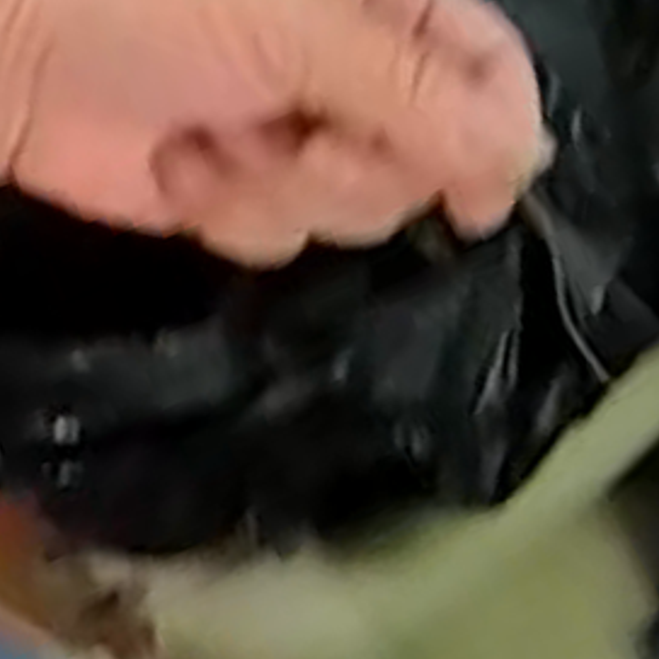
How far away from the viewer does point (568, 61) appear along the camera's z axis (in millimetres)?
629

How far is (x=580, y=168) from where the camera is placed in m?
0.662

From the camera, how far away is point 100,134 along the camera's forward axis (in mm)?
359

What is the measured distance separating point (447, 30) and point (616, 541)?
57.0 cm

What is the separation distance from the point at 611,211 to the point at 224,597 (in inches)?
10.73

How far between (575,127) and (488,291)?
76 mm

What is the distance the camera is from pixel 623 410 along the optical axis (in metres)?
0.801

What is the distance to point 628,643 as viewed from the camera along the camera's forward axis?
88.4 cm

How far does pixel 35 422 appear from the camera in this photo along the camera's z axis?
22.69 inches

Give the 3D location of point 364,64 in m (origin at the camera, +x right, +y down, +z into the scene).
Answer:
(0.007, -0.054, 0.347)

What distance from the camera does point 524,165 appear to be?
0.356 m

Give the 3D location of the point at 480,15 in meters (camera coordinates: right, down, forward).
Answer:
(0.033, -0.068, 0.370)

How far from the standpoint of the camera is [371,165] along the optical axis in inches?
14.04

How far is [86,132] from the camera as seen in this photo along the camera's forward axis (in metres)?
0.358

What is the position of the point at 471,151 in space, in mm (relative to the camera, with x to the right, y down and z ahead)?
(29, -36, 345)
